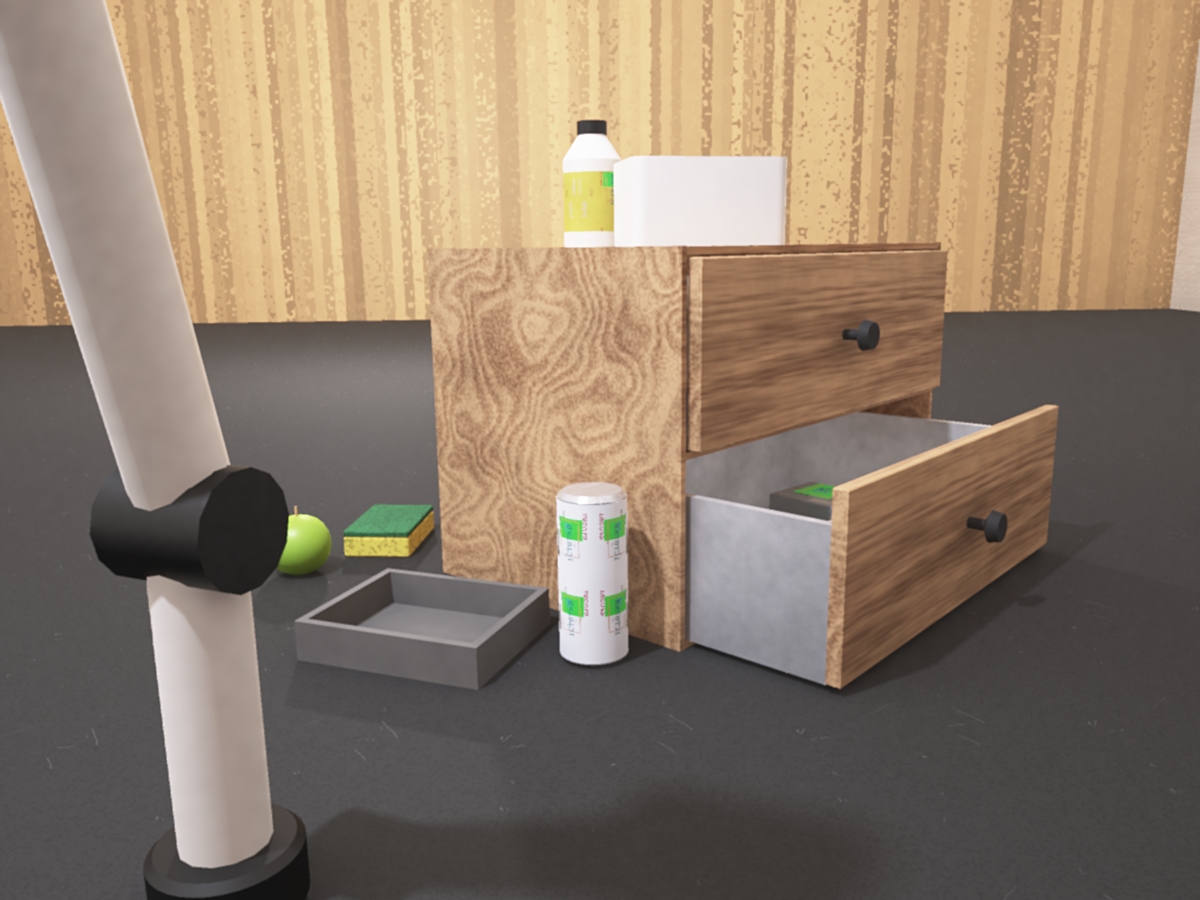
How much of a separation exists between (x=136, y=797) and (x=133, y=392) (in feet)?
0.99

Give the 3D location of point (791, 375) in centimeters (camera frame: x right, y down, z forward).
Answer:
(16.1, -6.2, 80.1)

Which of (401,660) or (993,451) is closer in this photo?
(401,660)

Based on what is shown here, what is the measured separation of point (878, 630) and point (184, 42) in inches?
169.42

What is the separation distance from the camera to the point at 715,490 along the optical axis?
3.441 ft

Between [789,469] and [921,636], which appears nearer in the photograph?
[921,636]

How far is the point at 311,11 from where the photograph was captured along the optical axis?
4037 mm

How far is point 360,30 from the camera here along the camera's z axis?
13.314 feet

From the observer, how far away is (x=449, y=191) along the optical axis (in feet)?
13.79

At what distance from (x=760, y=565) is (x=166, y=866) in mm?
424

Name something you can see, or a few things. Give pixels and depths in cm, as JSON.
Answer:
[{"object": "tray", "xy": [429, 617], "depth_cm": 82.1}, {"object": "can", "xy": [593, 573], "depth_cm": 70.5}]

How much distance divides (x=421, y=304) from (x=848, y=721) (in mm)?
3882

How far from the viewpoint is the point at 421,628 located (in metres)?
0.80

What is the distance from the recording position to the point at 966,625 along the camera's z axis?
796 mm

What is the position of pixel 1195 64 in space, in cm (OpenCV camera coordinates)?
(260.4, -168.6, 417.8)

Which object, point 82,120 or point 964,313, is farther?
point 964,313

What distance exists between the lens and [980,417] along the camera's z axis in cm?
173.6

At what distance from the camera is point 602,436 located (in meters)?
0.77
